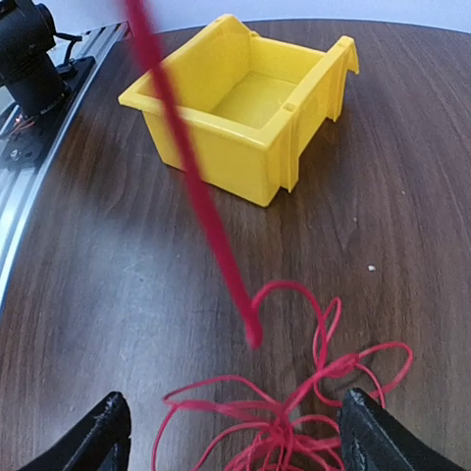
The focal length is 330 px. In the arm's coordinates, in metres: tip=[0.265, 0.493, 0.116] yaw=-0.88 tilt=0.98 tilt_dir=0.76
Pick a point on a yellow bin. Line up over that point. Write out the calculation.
Yellow bin: pixel (255, 95)
Going straight down, the gripper lands at: (253, 415)
Offset right in the picture ≈ 0.016 m
Offset up in the picture ≈ 0.266 m
Picture right, in the arm's axes = (cos(yaw), sin(yaw)) = (cos(-0.88), sin(-0.88)) = (0.637, -0.771)
Picture up, in the arm's axes = (-sin(yaw), cos(yaw)) = (0.771, 0.637)
Move = offset right * picture right + offset up * picture up = 0.016 * (0.637, -0.771) + 0.266 * (0.771, 0.637) = (0.215, 0.157) m
New position = tip + move = (0.265, 0.493) + (0.215, 0.157) = (0.480, 0.650) m
Length of the move = sqrt(0.215^2 + 0.157^2) = 0.266 m
Already lined up (within 0.02 m)? 0.266 >= 0.02, so no
